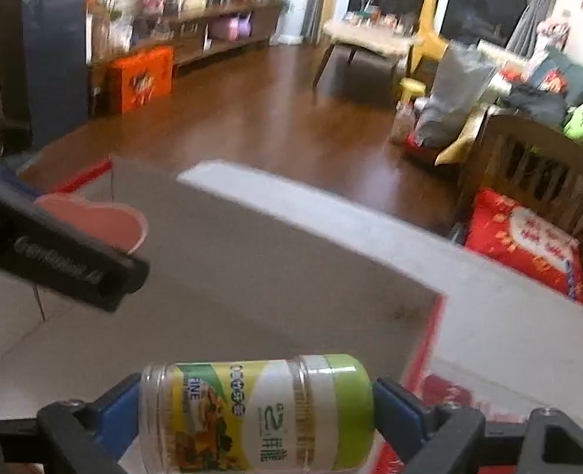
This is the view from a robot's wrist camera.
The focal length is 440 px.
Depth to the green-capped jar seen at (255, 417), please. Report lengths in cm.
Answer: approximately 11.3 centimeters
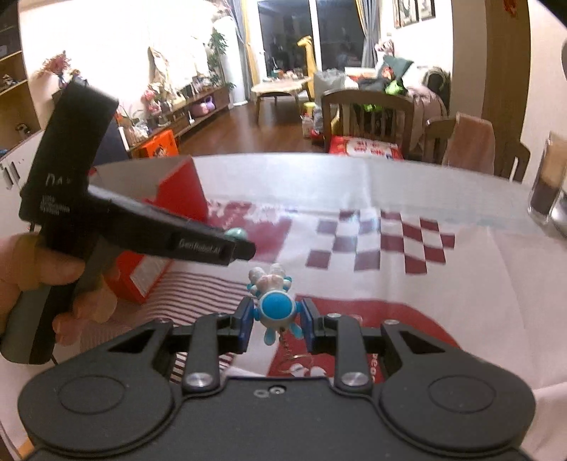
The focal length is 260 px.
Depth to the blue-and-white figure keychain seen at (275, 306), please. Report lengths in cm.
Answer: approximately 13.5 centimeters
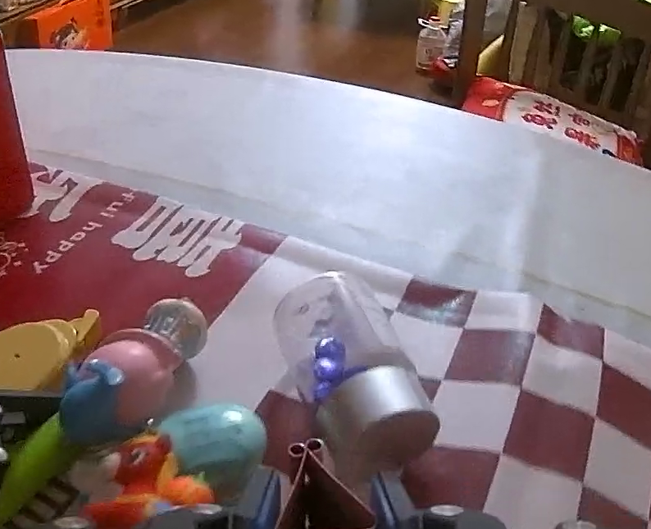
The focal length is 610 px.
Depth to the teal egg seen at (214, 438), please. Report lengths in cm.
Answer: approximately 19.1 centimeters
